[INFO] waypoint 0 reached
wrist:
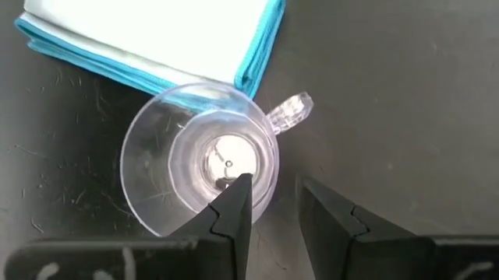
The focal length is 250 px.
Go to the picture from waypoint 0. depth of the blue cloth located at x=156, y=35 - 19.5 cm
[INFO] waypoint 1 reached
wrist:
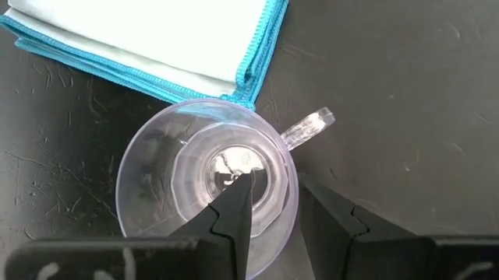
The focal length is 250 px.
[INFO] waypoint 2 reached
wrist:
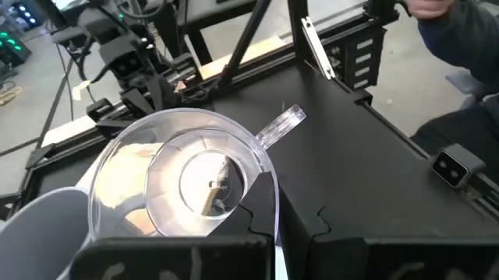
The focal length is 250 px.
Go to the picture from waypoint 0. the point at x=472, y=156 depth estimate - 17.4 cm
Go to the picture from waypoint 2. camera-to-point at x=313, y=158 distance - 44.7 cm
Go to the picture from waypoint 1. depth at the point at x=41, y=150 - 20.1 cm
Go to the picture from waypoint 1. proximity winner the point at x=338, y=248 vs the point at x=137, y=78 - the point at x=338, y=248
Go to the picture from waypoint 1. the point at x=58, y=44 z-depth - 18.9 cm
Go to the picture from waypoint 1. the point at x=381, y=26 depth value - 17.4 cm
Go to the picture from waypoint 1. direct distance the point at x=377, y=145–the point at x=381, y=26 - 8.3 cm
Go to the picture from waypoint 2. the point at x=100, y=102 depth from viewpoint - 38.6 cm
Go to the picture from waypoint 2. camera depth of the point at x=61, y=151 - 65.5 cm
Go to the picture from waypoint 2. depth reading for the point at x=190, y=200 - 14.4 cm
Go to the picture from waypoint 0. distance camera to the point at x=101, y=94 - 21.3 cm
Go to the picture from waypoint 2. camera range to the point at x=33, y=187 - 58.7 cm
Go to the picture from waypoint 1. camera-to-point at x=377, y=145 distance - 16.9 cm
